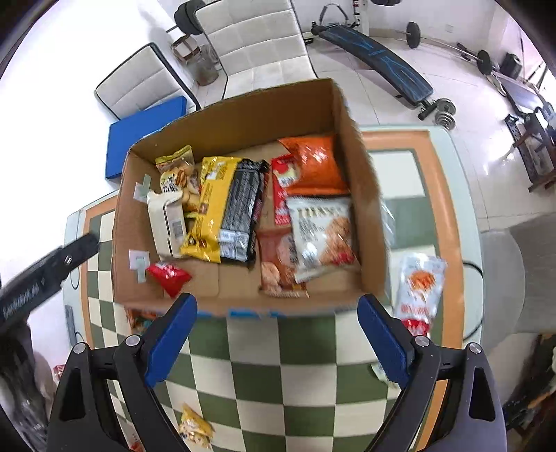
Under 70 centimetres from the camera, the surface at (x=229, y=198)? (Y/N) Y
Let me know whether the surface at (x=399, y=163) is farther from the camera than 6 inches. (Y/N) Y
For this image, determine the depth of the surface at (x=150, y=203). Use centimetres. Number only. 28.8
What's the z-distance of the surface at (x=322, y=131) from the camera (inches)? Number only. 11.7
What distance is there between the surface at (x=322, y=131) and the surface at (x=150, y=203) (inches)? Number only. 11.3
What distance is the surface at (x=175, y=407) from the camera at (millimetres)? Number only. 297
